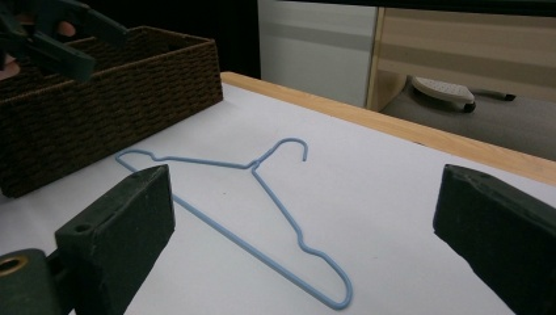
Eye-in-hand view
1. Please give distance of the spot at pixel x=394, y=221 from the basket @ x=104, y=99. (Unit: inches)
16.7 inches.
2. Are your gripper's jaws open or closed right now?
Open, with nothing between the tips.
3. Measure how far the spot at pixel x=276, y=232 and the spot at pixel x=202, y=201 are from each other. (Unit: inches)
4.2 inches.
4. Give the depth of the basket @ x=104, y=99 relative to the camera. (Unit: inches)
16.3 inches.
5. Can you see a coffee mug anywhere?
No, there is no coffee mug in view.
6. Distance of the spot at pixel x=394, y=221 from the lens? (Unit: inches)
12.4 inches.
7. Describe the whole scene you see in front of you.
A light blue clothes hanger lies on a white tabletop with a wooden edge. A dark brown woven basket sits to the left, with part of another dark gripper-like device above it. Beyond the table are pale panels and a grey floor.
